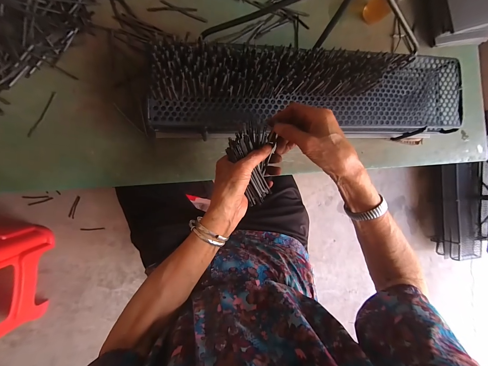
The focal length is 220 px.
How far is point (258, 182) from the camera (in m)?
0.326
